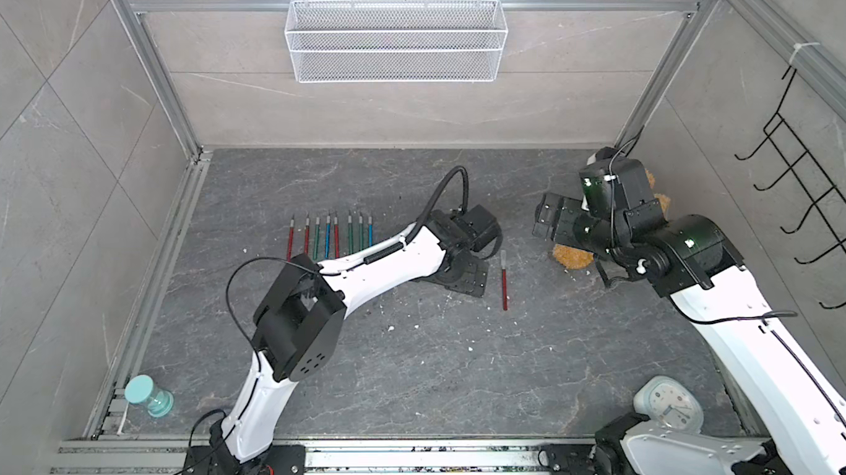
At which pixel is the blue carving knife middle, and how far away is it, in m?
(328, 231), 1.059 m
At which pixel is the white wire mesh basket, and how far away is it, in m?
(325, 45), 0.902 m
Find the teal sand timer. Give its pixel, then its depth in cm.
(142, 389), 74.8 cm
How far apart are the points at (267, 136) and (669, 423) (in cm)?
109.3
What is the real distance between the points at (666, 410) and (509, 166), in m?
0.628
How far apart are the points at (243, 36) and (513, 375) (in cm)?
90.6
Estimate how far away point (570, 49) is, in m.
1.044
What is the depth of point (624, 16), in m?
0.989
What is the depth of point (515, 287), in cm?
97.2
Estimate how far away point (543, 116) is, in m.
1.193
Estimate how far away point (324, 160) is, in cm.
121.0
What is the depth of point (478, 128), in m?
1.217
